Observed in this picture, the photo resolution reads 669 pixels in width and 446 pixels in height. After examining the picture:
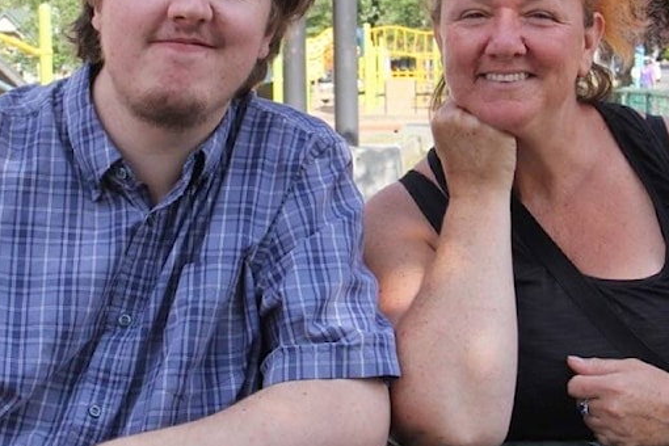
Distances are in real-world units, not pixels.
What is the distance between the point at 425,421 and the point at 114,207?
550mm

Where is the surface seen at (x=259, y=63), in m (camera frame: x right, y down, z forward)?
(-0.12, -0.26, 2.40)

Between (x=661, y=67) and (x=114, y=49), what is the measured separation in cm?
7791

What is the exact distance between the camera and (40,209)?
2.15m

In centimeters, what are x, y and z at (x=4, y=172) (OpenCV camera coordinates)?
(-48, -7, 217)

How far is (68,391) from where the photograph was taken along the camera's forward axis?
2.13 meters

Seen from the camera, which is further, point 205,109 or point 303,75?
point 303,75

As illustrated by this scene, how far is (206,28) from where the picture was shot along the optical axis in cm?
213

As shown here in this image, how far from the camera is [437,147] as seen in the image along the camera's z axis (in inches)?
97.0

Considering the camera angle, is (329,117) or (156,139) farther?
(329,117)

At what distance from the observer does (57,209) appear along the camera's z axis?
2.16 metres

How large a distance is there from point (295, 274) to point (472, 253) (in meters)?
0.32

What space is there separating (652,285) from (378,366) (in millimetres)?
537

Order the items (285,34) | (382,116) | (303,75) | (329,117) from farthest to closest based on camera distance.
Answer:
1. (382,116)
2. (329,117)
3. (303,75)
4. (285,34)

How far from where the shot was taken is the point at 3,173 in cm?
217

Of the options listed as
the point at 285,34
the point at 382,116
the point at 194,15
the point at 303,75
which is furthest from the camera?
the point at 382,116

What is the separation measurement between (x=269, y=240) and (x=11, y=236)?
0.37 meters

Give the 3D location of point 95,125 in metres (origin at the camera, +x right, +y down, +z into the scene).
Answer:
(-0.35, -0.14, 2.20)

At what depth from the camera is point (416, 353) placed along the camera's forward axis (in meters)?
2.25

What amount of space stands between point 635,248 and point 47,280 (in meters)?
0.97

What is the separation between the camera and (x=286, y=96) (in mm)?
10289

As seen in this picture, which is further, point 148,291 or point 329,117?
point 329,117

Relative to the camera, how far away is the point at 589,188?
99.8 inches
